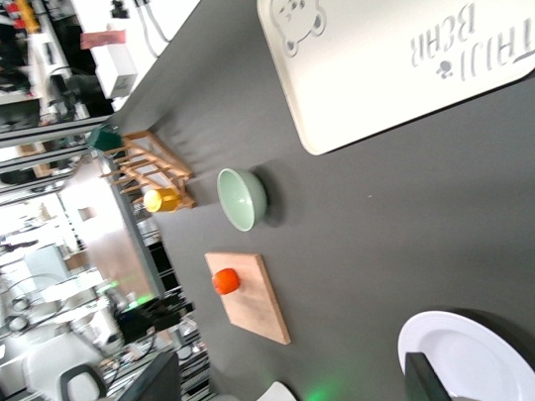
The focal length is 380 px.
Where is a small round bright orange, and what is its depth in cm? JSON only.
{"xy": [226, 282], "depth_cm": 103.5}
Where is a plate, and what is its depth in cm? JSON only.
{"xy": [480, 369], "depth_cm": 52.1}
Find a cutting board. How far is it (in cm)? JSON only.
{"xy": [253, 310], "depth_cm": 104.4}
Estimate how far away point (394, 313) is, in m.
0.62
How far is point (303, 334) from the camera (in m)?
0.90
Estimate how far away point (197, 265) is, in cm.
132.0
